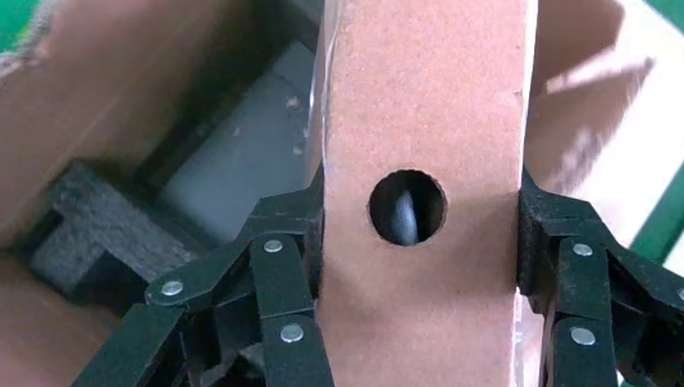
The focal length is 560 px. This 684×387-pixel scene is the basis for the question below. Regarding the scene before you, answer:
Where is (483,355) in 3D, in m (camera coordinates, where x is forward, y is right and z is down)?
(0.135, 0.034, 0.039)

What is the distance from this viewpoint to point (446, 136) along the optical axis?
0.13 meters

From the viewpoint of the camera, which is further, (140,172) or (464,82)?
(140,172)

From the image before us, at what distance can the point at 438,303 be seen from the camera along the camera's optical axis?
135 millimetres

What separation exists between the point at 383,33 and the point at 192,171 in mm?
407

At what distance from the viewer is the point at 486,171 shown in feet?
0.44

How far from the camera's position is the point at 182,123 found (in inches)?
20.16

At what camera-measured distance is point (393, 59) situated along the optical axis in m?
0.13

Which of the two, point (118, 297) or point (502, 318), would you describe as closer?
point (502, 318)

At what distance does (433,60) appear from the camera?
0.13 metres

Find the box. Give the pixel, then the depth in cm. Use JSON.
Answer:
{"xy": [425, 82], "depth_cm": 13.3}

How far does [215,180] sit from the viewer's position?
0.51 metres

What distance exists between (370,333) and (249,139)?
0.40 meters

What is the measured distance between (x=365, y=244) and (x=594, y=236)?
0.05 meters

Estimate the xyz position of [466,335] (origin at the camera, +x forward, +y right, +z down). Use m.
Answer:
(0.135, 0.030, 0.034)

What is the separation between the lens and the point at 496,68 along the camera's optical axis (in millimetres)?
132

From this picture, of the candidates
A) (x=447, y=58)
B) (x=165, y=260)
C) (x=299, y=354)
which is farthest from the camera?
(x=165, y=260)
